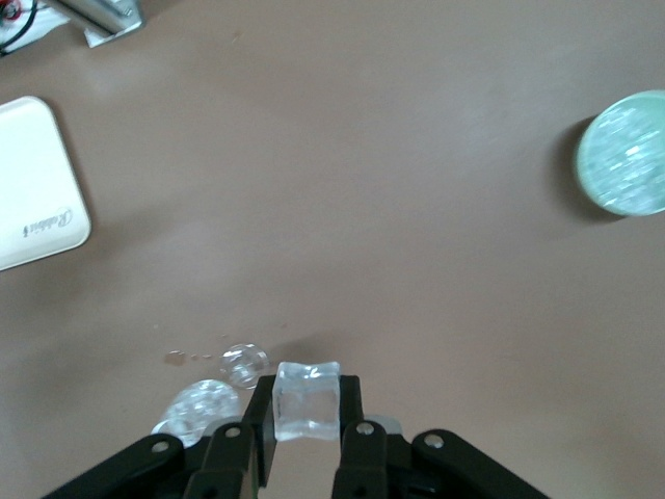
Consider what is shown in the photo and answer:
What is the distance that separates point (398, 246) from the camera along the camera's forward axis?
1.793 ft

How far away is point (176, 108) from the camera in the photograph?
0.554m

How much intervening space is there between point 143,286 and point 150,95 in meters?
0.274

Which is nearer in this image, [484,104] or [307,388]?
[307,388]

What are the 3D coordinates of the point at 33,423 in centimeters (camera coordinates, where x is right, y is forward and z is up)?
(-49.4, 65.4, -28.3)

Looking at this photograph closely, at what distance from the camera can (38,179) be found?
1.938ft

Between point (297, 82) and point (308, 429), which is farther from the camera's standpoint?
point (297, 82)

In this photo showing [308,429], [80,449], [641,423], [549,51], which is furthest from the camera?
[80,449]

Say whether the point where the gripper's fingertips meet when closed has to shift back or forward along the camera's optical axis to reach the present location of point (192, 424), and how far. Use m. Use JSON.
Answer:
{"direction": "forward", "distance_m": 0.276}

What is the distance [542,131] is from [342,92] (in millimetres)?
261

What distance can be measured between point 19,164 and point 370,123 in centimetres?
52.0

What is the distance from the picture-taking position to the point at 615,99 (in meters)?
0.491

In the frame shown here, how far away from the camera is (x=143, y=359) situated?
615 mm

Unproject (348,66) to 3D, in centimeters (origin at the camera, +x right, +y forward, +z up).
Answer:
(1.8, 52.1, 24.1)

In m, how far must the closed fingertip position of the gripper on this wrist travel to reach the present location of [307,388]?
0.020

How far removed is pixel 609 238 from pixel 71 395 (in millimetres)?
825

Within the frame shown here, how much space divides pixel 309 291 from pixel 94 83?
1.384 feet

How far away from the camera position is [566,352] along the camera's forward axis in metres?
0.541

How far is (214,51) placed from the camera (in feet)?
1.762

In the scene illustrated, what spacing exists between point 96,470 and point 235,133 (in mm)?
505

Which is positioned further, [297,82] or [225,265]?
[225,265]

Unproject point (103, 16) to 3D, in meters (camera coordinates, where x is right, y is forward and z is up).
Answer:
(-0.297, 0.511, 0.302)

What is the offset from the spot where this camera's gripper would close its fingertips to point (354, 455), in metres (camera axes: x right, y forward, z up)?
(0.016, -0.060, 0.007)

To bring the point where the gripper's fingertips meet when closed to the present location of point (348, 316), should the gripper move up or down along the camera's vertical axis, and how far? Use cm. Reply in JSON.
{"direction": "down", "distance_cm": 3.2}

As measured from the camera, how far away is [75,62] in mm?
560

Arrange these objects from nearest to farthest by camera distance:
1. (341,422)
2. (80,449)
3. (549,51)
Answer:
(341,422)
(549,51)
(80,449)

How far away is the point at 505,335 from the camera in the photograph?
0.547m
